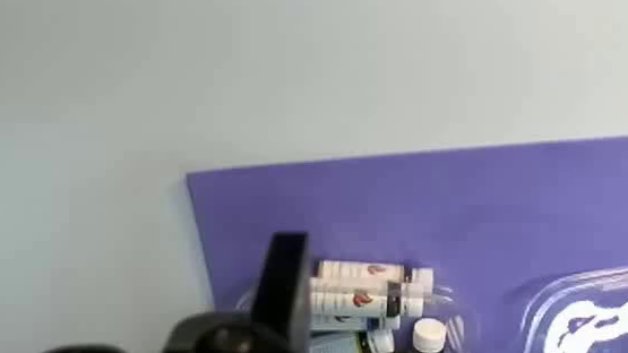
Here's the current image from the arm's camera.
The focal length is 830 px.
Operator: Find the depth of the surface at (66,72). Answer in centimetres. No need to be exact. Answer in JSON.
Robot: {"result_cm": 51}
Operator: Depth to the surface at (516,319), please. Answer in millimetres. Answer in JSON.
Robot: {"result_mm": 565}
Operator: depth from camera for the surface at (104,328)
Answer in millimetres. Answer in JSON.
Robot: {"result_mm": 597}
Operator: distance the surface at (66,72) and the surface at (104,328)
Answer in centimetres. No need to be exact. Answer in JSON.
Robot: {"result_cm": 19}
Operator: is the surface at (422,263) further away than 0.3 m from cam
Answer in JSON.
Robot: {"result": true}
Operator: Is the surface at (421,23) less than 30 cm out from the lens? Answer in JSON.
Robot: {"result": false}
